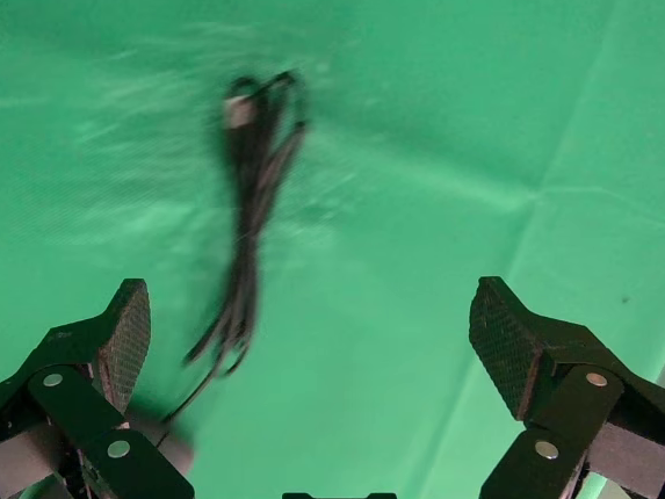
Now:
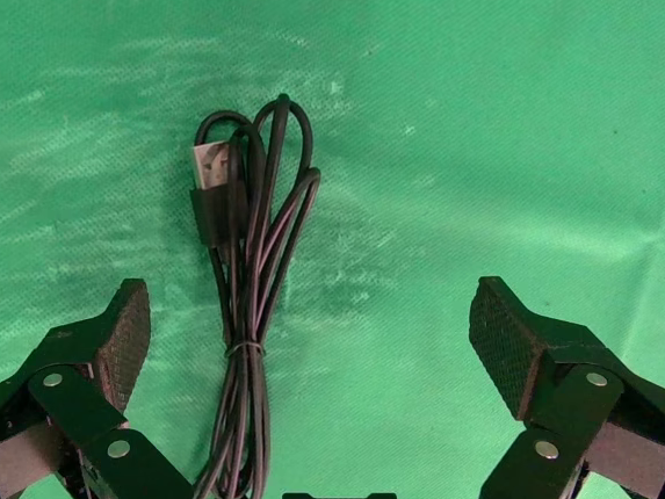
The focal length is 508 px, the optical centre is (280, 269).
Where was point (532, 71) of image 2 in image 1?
[457, 69]
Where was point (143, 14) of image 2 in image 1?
[199, 6]
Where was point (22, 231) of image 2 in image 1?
[104, 145]
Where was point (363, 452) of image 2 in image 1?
[320, 328]
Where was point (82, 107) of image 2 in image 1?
[153, 64]
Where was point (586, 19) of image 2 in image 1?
[497, 37]
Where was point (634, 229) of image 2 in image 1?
[522, 188]
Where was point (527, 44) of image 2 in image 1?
[455, 51]
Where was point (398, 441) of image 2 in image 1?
[345, 324]
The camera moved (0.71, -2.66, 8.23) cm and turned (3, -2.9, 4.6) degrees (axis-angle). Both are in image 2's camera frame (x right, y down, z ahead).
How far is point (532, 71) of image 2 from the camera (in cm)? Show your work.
Match in image 1: (457, 69)
Lens distortion: small
Without the rotation = (457, 69) rotated by (-3, 2.9, -4.6) degrees = (467, 81)
Shift in x = 467 − 532 = -65 px
Pixels from centre = 467 − 280 = 187 px
Depth = (focal length × move right − pixels from centre × move ahead) / shift = (508 × 0.71 − 187 × 8.23) / (-65) = (360.68 − 1539.01) / (-65) = -1178.33 / (-65) = 18.1 cm
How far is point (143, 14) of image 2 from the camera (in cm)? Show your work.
Match in image 1: (199, 6)
Lens distortion: small
Without the rotation = (199, 6) rotated by (-3, 2.9, -4.6) degrees = (208, 47)
Shift in x = 208 − 143 = 65 px
Pixels from centre = 208 − 280 = -72 px
Depth = (focal length × move right − pixels from centre × move ahead) / shift = (508 × 0.71 − (-72) × 8.23) / 65 = (360.68 − (-592.56)) / 65 = 953.24 / 65 = 14.7 cm
